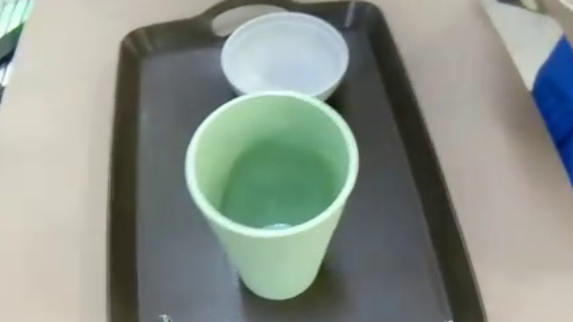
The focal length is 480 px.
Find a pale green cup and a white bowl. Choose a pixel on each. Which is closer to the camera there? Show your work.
Pale green cup: pixel (274, 161), depth ≈ 30.9 cm
White bowl: pixel (279, 50), depth ≈ 45.5 cm
Depths: 30.9 < 45.5
Closer: pale green cup
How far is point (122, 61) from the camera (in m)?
0.461
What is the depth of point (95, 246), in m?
0.394
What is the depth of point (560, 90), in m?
0.570
